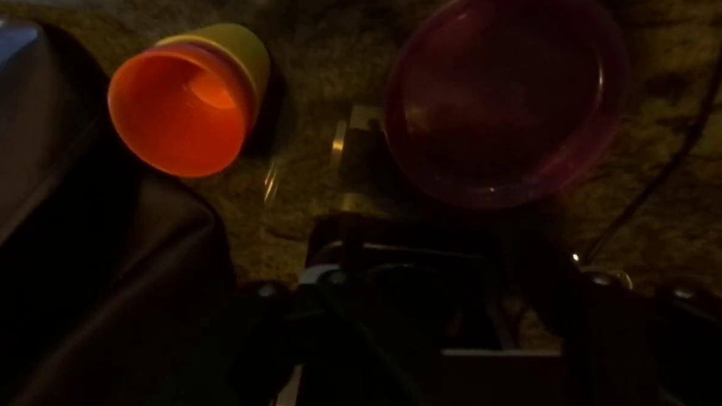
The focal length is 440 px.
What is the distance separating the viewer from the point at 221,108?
0.334m

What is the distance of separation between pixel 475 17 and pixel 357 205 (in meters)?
0.194

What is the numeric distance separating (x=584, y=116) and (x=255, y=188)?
29.6 centimetres

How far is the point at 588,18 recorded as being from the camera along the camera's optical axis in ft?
1.054

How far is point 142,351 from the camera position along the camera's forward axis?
37.5cm

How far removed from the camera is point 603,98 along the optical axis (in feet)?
1.162

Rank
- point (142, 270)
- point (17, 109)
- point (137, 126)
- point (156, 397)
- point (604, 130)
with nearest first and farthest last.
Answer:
point (156, 397) → point (137, 126) → point (17, 109) → point (604, 130) → point (142, 270)

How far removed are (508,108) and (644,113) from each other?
0.111m

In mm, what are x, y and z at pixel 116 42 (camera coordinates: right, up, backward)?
(-194, 128, -354)

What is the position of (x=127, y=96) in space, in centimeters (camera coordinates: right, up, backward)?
(-13.5, 6.1, -25.7)

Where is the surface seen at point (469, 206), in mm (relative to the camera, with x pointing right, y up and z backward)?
(98, -4, -402)

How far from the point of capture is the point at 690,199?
41.0 centimetres

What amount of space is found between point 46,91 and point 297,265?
26.9cm

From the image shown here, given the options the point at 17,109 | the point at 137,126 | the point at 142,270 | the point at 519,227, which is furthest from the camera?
the point at 519,227

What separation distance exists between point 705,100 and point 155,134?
414mm

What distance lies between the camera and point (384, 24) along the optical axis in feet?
1.106

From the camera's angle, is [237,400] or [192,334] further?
[192,334]

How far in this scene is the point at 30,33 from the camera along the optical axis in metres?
0.316

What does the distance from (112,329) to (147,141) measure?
179 mm

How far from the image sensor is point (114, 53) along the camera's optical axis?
359mm

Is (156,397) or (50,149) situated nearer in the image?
(156,397)

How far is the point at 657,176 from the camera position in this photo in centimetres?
39.9

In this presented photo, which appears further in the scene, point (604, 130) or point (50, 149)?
point (604, 130)
